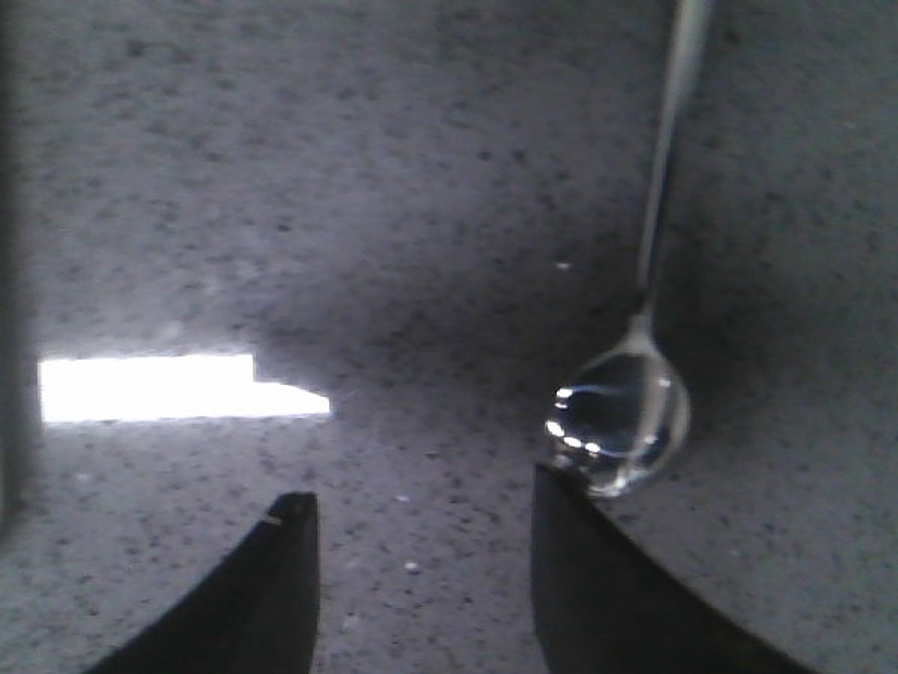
The Euclidean distance from the gripper fingertips to the spoon seen at [617, 426] is 4.0 in.
